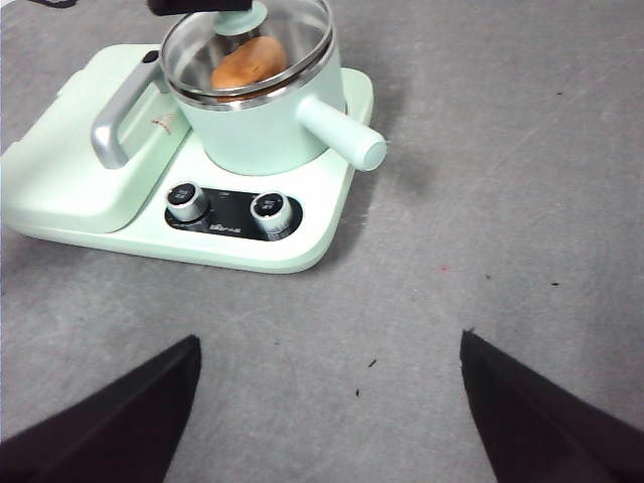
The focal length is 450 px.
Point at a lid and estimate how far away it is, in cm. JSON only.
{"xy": [274, 39], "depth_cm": 40.5}
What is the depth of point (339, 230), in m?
0.452
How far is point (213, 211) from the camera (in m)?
0.418
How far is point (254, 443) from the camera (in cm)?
34.9
